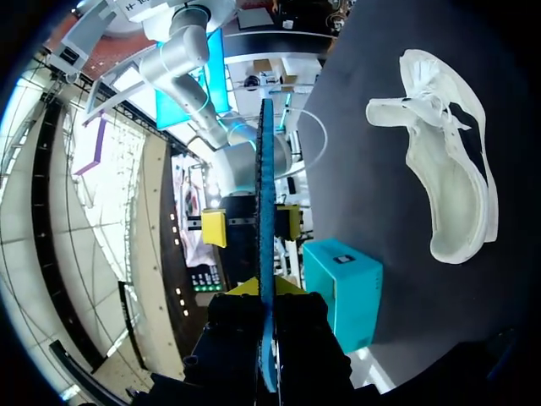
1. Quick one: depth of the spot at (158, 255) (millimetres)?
4856
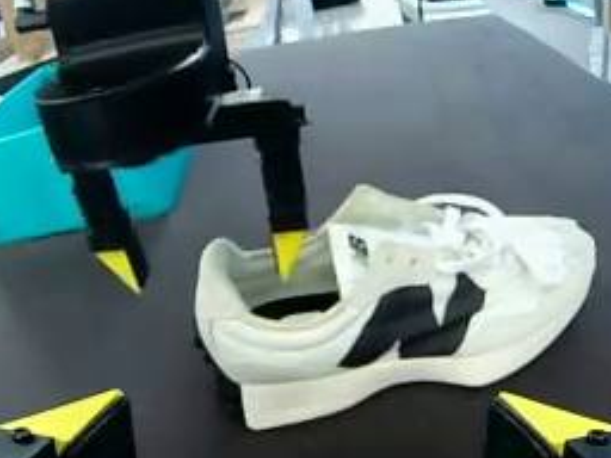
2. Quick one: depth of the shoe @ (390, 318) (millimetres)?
290
